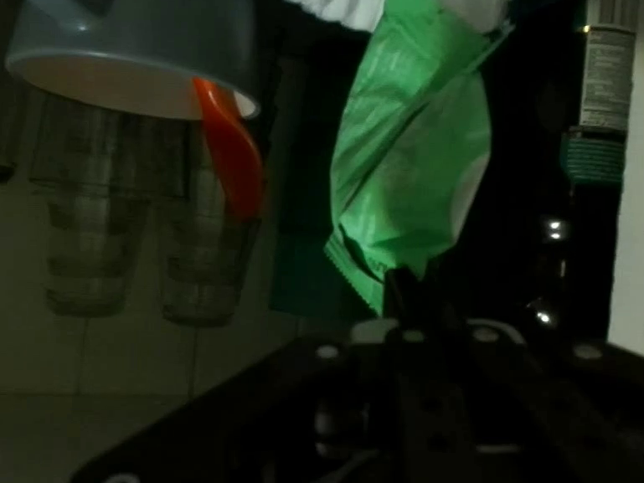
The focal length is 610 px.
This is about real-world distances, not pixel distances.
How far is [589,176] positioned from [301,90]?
23.0 centimetres

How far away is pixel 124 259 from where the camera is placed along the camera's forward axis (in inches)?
15.99

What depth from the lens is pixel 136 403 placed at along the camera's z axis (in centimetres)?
43.3

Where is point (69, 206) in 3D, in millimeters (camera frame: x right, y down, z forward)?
(-161, -22, 384)

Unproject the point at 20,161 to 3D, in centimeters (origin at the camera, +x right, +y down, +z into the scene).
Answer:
(-19.6, -5.2, 39.2)

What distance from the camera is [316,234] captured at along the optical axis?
0.44 meters

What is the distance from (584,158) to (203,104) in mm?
172

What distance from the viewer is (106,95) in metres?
0.26

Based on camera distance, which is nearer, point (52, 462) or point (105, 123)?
point (52, 462)

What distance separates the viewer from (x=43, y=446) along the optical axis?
1.113 feet

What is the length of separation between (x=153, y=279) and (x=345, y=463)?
1.147 feet

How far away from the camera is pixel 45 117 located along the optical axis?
0.37 meters

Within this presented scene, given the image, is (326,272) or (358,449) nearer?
(358,449)

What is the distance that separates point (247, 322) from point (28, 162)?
0.637 feet

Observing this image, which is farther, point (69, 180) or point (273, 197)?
point (273, 197)

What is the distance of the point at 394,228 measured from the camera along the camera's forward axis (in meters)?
0.16

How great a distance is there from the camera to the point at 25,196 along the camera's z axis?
0.42 metres

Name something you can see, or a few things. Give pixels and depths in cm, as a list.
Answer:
- grey mug (145, 17): 19.9 cm
